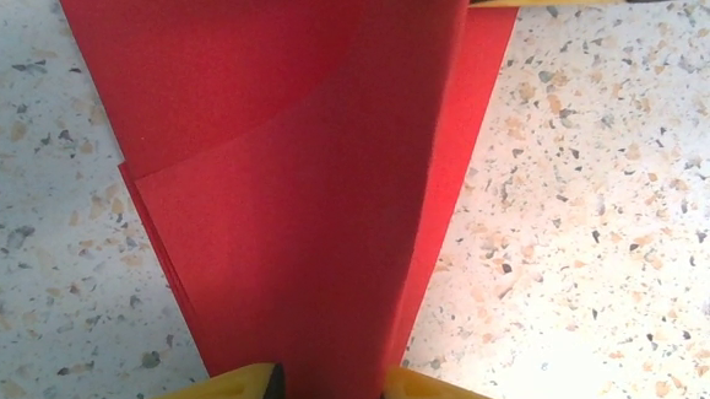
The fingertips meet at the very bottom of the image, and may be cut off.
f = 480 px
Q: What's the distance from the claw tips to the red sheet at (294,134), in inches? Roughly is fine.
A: About 2 in straight-line.
